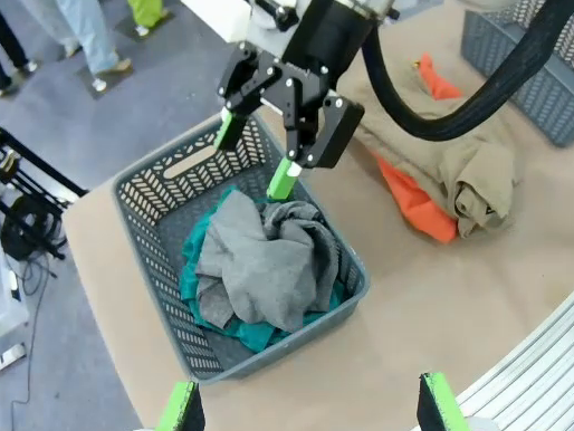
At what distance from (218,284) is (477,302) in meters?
0.358

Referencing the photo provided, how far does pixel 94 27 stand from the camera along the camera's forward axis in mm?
1740

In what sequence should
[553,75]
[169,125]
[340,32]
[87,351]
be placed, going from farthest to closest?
1. [169,125]
2. [87,351]
3. [553,75]
4. [340,32]

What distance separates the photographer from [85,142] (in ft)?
6.214

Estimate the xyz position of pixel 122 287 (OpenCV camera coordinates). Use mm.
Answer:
(-258, 109, 588)

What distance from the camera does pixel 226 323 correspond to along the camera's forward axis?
0.510 meters

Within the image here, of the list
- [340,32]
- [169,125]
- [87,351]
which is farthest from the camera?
[169,125]

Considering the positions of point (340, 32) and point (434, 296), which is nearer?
point (340, 32)

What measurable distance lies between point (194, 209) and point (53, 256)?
4.538 feet

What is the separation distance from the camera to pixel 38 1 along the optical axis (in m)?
1.829

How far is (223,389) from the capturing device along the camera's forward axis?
0.506 meters

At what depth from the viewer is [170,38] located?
84.62 inches

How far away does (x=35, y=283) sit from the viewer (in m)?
1.589

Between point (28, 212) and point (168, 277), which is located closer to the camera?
point (168, 277)

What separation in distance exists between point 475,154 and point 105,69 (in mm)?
2104

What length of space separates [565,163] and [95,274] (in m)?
0.813

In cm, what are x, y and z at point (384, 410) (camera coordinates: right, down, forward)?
(12.6, 25.0, 46.8)

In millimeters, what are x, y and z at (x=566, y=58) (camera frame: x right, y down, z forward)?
(571, -339, 651)

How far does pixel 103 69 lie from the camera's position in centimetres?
198.3

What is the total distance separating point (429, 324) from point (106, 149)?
1789 mm

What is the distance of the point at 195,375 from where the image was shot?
41.3 centimetres

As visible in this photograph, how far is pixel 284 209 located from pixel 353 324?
0.188 meters

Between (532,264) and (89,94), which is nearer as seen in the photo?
(532,264)
